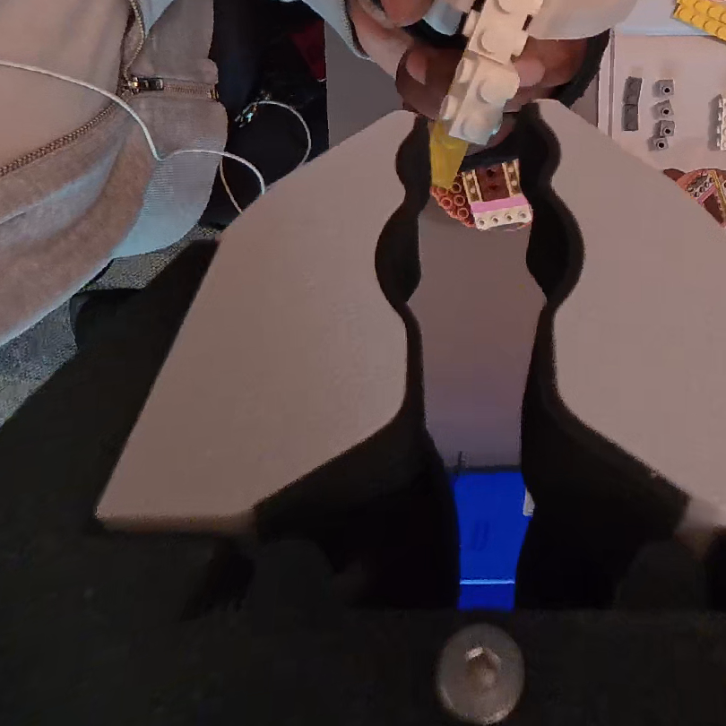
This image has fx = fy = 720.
Prompt: how far apart point (281,90) and point (247,133)
[cm]
Response: 4.6

Prompt: Seen from the camera, which is farther off, point (530,284) or point (180,2)?
Response: point (530,284)

Prompt: in the picture how much farther away point (281,90) is than point (469,48)
[cm]
Response: 40.8

Prompt: Depth to point (298,427), please. [cm]
Response: 7.6

